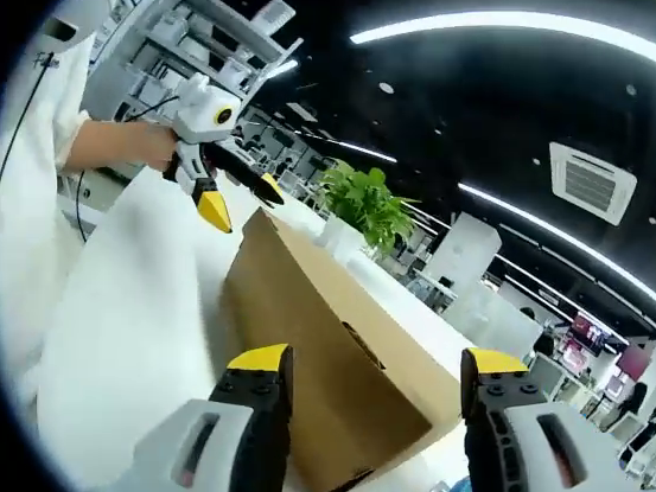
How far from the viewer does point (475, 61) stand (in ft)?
4.945

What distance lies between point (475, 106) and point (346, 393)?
2.966 metres

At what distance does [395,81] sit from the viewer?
2632 millimetres

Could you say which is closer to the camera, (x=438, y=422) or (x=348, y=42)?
(x=438, y=422)

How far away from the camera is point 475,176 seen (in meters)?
3.331

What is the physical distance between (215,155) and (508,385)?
363 mm

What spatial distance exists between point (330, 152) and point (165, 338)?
5422mm

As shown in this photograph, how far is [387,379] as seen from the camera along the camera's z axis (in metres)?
0.110

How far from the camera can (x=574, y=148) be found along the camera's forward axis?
1228mm

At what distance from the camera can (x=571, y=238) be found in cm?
231.5

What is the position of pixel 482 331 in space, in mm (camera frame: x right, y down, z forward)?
(678, 399, 922)

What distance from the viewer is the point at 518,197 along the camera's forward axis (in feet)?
9.291

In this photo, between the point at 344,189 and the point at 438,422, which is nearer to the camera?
the point at 438,422

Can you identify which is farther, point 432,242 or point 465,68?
point 432,242

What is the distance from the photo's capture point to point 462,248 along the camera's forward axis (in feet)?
16.319

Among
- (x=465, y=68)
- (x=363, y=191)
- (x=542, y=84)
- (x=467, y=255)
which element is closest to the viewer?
(x=363, y=191)

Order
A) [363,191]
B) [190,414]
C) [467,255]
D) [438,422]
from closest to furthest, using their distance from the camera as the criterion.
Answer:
[190,414]
[438,422]
[363,191]
[467,255]

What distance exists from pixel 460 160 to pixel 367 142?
218.2cm

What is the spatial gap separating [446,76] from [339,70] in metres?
1.837

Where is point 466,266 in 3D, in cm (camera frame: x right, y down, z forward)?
(302.6, 47.0, 487.1)

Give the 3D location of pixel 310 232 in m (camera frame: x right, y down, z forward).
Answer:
(-0.073, -0.053, 1.020)

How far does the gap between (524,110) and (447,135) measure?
4.761 feet

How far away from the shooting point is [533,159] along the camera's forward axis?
1.984 metres
